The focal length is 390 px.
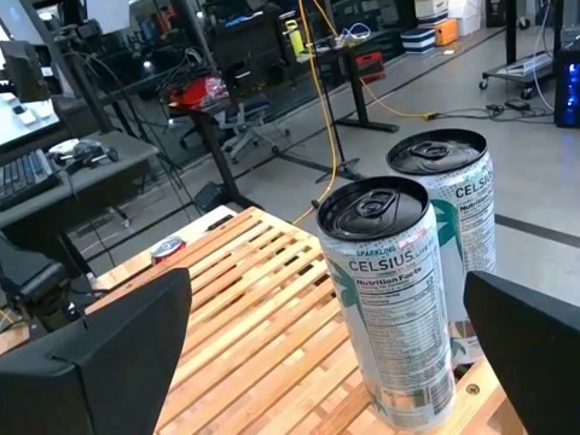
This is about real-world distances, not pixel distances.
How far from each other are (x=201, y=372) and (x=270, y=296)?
0.100 m

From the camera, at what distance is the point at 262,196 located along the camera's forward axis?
2.889m

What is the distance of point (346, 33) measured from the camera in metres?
2.969

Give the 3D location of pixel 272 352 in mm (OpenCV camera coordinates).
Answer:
(-15, 116, 338)

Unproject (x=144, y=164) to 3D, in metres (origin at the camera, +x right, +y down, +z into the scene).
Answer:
(-0.407, -0.147, 1.105)

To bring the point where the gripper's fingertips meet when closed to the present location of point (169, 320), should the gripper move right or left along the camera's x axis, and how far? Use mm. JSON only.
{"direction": "left", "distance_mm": 41}

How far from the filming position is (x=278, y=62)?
2.434 metres

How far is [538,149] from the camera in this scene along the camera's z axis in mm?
2356

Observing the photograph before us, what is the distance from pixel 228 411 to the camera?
0.308m

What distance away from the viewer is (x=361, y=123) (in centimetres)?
344.8

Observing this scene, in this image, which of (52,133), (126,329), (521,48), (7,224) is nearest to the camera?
(126,329)

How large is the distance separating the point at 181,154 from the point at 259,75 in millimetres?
1827

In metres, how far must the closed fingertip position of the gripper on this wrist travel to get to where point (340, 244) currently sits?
0.069

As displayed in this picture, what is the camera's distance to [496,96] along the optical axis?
3192 millimetres

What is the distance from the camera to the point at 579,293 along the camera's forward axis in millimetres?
1430

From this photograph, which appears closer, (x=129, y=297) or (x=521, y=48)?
(x=129, y=297)

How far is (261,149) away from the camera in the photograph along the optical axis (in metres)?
3.722

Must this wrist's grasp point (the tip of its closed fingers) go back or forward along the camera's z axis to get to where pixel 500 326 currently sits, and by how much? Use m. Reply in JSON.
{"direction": "back", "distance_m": 0.020}

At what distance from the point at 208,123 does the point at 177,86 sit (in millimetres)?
319

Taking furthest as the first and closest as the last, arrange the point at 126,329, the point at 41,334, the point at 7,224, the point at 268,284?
the point at 7,224 → the point at 41,334 → the point at 268,284 → the point at 126,329

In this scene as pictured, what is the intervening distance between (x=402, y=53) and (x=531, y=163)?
3.415 metres

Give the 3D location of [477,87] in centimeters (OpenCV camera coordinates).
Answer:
(169.5, -117.1, 346.1)

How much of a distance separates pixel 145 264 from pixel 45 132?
103.00 inches

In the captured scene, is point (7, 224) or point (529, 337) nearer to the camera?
point (529, 337)

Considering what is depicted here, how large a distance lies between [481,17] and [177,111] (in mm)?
4267

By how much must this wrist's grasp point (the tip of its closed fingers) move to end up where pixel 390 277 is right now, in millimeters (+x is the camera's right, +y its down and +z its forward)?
(32, 8, 66)

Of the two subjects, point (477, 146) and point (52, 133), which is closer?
point (477, 146)
